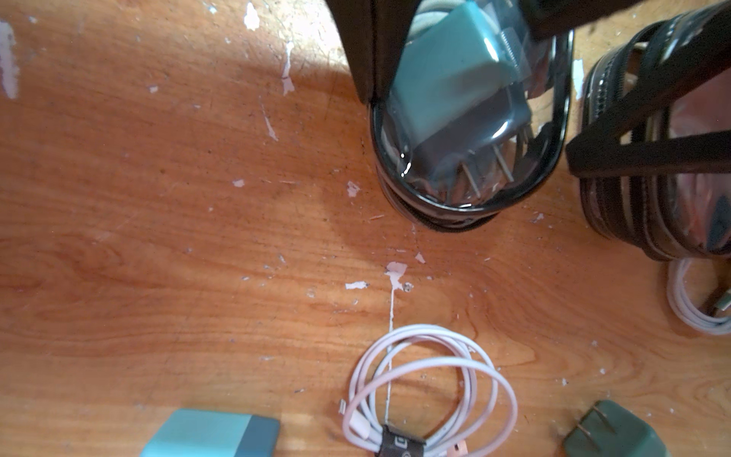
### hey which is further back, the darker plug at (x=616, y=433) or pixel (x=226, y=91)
The darker plug at (x=616, y=433)

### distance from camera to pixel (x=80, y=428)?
About 0.112 metres

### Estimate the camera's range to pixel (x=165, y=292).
About 0.115 metres

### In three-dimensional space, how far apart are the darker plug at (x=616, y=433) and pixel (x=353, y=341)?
About 0.154 metres

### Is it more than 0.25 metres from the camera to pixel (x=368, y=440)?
No

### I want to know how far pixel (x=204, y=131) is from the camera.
About 0.113 metres

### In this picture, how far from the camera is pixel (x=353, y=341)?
About 0.131 metres

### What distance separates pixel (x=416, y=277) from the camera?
About 0.133 metres

